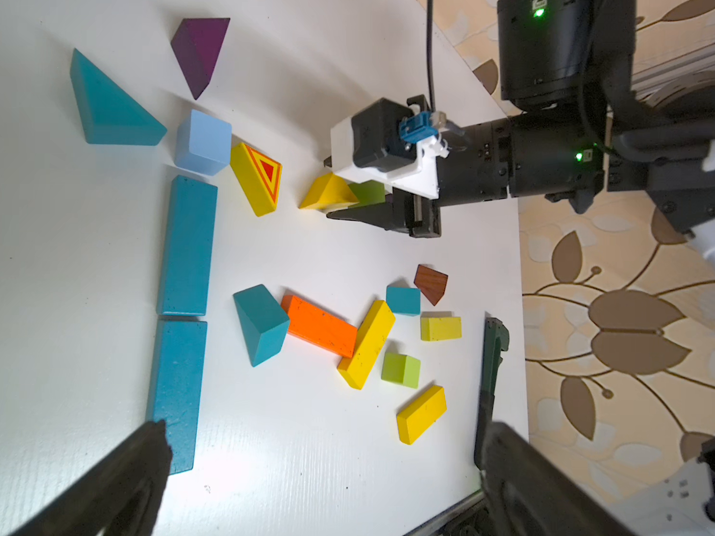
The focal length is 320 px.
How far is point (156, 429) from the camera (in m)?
0.090
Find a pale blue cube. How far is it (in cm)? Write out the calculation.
Position in the image: (202, 142)
Opposite edges: (176, 140), (230, 145)
Size in the image = sqrt((230 - 176)**2 + (145 - 140)**2) = 54 px
Real size ~ 3.6 cm
Depth = focal length * real size / size in the image = 320 * 3.6 / 54 = 21.3 cm
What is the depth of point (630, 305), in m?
0.634
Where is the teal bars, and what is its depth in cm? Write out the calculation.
Position in the image: (187, 249)
Opposite edges: (180, 316), (195, 179)
Size in the image = sqrt((195 - 180)**2 + (316 - 179)**2) = 138 px
Real size ~ 9.0 cm
Depth = focal length * real size / size in the image = 320 * 9.0 / 138 = 20.9 cm
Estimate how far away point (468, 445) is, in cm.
48.3
